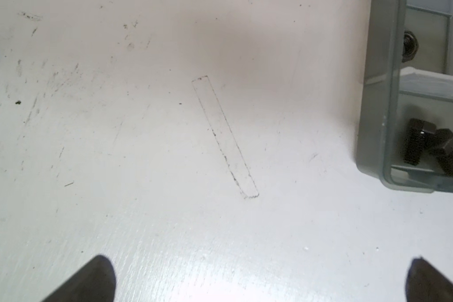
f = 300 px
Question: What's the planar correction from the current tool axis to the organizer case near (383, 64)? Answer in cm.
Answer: You'd move 8.2 cm to the right and 2.3 cm up.

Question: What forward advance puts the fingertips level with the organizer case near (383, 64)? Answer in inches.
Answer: About 5.0 in along the axis.

